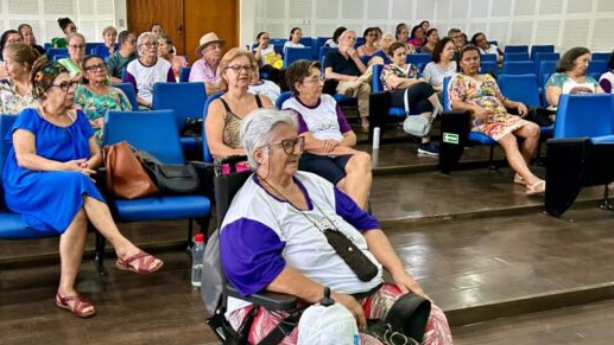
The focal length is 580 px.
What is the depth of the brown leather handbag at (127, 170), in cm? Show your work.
Edge pixels: (109, 144), (138, 198)
Real span ≈ 30.1 cm
Apparent span = √((138 - 109)² + (198 - 144)²) = 61 px
Depth = focal length · real span / apparent span = 580 · 30.1 / 61 = 286.2 cm
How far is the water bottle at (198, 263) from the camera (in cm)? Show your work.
Edge pixels: (200, 232), (194, 287)
Real span ≈ 27.7 cm
Apparent span = √((200 - 194)² + (287 - 232)²) = 55 px
Depth = focal length · real span / apparent span = 580 · 27.7 / 55 = 292.1 cm
